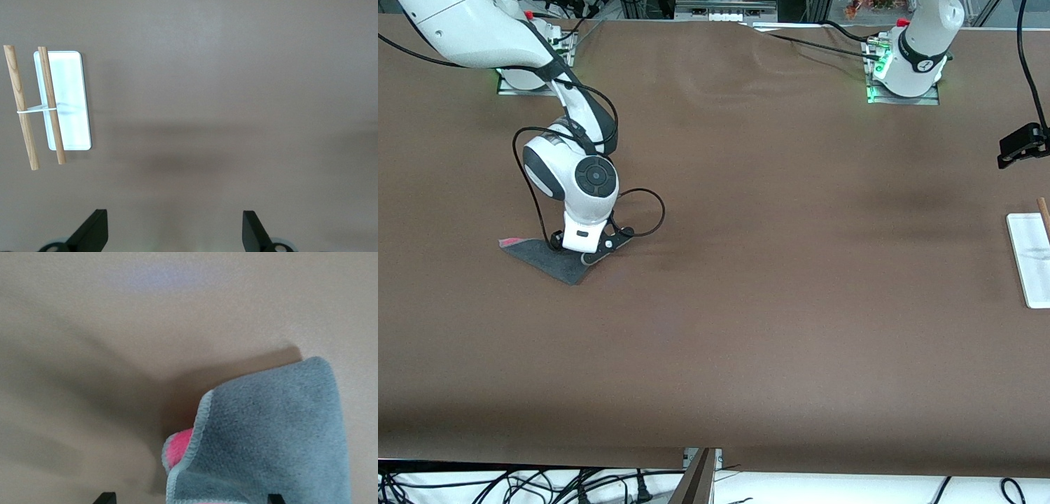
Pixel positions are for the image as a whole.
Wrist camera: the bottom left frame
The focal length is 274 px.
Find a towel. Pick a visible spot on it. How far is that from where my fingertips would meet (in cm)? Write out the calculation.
Where the fingertips would meet: pixel (194, 500), depth ≈ 16.4 cm
Towel: pixel (281, 435), depth ≈ 15.8 cm
Forward = object depth - fingertip depth = 15.8 - 16.4 = -0.6 cm
Right of the fingertips ≈ 5.1 cm
Down from the fingertips ≈ -4.0 cm
Total distance = √(forward² + right² + down²) = √((-0.6)² + 5.1² + (-4.0)²) = 6.5 cm
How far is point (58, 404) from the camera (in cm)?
14.7
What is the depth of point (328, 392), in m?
0.162
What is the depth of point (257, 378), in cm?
15.9
